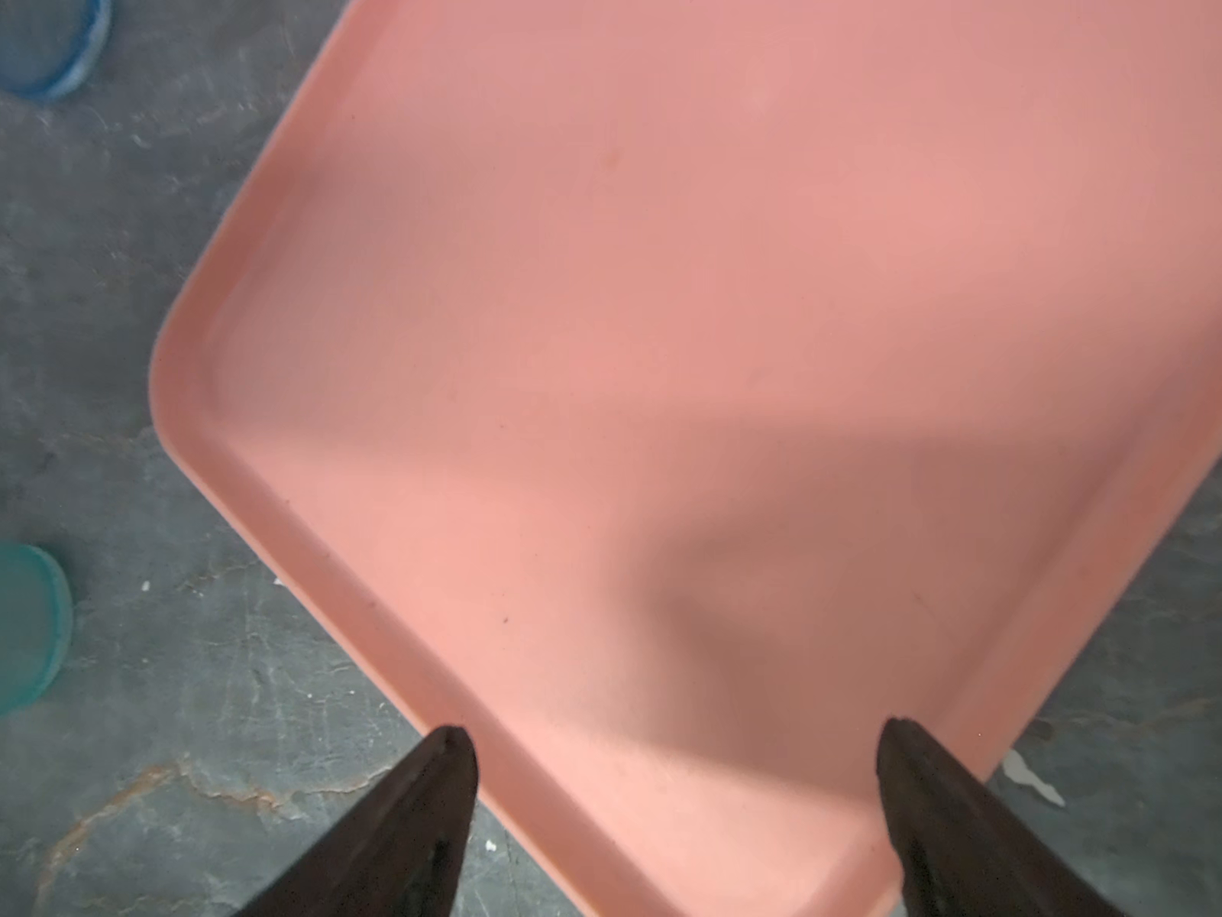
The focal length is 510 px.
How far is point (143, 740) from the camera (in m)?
0.180
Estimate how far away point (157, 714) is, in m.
0.180
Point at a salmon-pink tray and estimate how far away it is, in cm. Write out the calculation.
Location: (719, 351)
Edge pixels: (175, 458), (1214, 458)
Apparent span = 1214 − 175 = 1039 px
Physical span ≈ 30.8 cm
Depth = focal length × physical span / apparent span = 510 × 30.8 / 1039 = 15.1 cm
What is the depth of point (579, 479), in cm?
15.0
